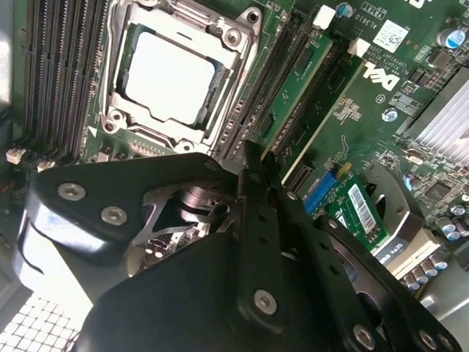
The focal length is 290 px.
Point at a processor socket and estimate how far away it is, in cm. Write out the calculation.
Pixel: (179, 60)
Edge pixels: (106, 67), (242, 82)
Size in pixels = √((242 - 106)² + (82 - 67)²) = 137 px
True size ≈ 7.7 cm
Distance = focal length × true size / size in pixels = 290 × 7.7 / 137 = 16.3 cm
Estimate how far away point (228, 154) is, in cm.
18.7
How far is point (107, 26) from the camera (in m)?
0.152
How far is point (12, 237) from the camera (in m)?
0.220
